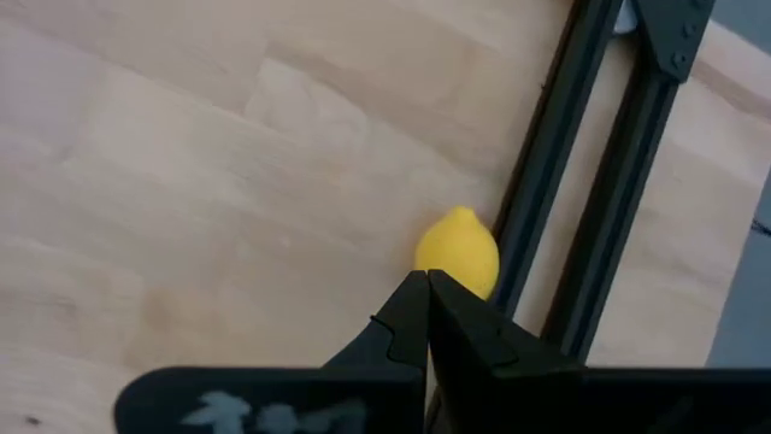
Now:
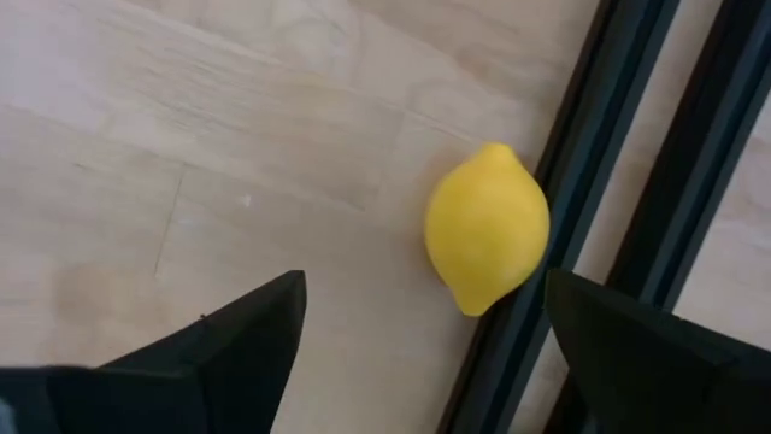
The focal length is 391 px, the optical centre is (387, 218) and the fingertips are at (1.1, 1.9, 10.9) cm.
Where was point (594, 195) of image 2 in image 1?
[532, 247]
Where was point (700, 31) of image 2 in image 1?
[602, 138]
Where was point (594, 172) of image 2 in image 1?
[530, 232]
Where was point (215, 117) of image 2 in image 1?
[270, 184]
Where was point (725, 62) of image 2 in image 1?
[617, 159]
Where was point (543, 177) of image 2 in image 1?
[498, 231]
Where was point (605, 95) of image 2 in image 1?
[536, 179]
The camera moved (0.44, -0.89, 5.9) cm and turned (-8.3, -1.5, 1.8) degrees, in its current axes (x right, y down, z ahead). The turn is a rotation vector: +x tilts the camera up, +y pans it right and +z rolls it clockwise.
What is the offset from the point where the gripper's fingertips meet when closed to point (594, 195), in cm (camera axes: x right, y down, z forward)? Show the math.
Match in image 1: (532, 247)
Lens distortion: small
With the camera's turn undone = (532, 247) rotated by (8.3, 1.5, -1.8) degrees = (544, 185)
Disparity in x = 544 - 594 = -50 px
Pixels from centre = 544 - 387 = 157 px
Depth = (focal length * move right - pixels from centre * move ahead) / disparity = (391 * 0.44 - 157 * 5.9) / (-50) = (172.04 - 926.3) / (-50) = -754.26 / (-50) = 15.1 cm
Right of the camera = (x - centre x) * depth / focal length = (594 - 387) * 15.1 / 391 = 8.0 cm
Down from the camera = (y - centre y) * depth / focal length = (195 - 218) * 15.1 / 391 = -0.9 cm
Offset = (right, down, depth) - fingertips = (8.0, -0.9, 15.1) - (1.1, 1.9, 10.9) = (6.9, -2.8, 4.2) cm
If I closed now, would that point be between the fingertips? no
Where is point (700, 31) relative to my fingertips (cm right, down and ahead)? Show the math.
Match in image 1: (602, 138)
Lens distortion: small
With the camera's turn undone = (602, 138) rotated by (8.3, 1.5, -1.8) degrees = (622, 68)
Disparity in x = 622 - 700 = -78 px
Pixels from centre = 622 - 387 = 235 px
Depth = (focal length * move right - pixels from centre * move ahead) / disparity = (391 * 0.44 - 235 * 5.9) / (-78) = (172.04 - 1386.5) / (-78) = -1214.46 / (-78) = 15.6 cm
Right of the camera ≈ 12.7 cm
Down from the camera ≈ -7.5 cm
Offset = (right, down, depth) - fingertips = (12.7, -7.5, 15.6) - (1.1, 1.9, 10.9) = (11.6, -9.4, 4.7) cm
If I closed now, would that point be between the fingertips? no
